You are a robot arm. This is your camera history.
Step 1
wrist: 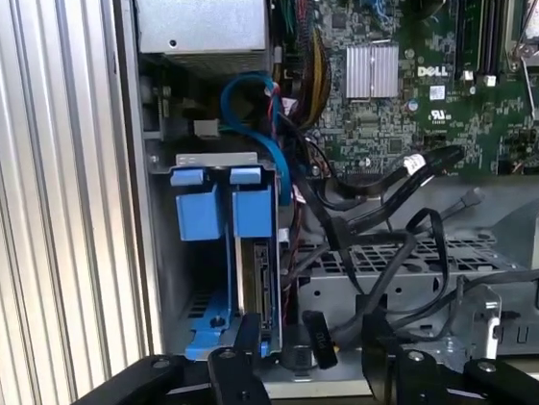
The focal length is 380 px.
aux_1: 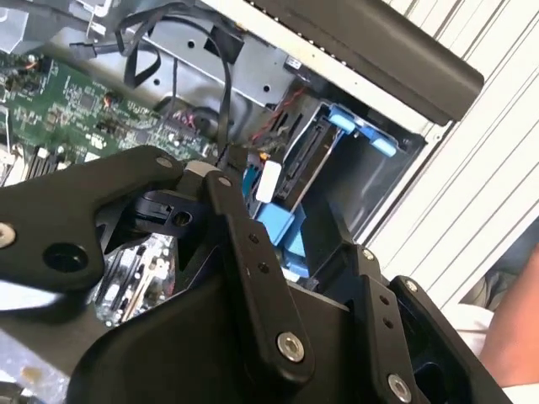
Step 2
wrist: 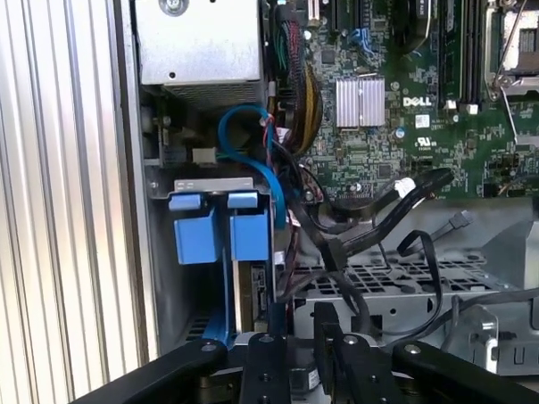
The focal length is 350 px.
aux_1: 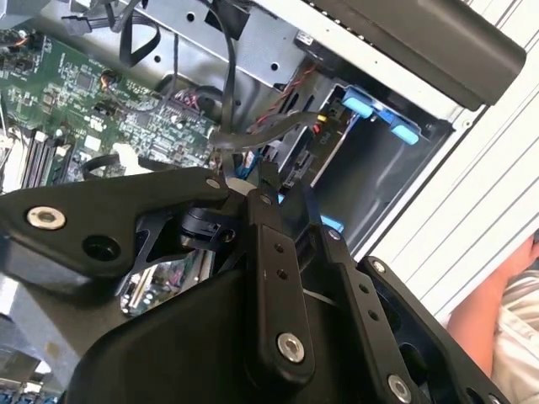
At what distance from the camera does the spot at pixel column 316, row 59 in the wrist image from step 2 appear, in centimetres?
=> 31.9
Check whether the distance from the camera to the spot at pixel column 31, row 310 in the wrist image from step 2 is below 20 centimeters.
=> no
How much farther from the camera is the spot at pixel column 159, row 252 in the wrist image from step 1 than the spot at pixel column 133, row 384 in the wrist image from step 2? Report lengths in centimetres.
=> 13.9
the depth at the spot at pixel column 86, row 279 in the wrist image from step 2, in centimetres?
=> 36.6
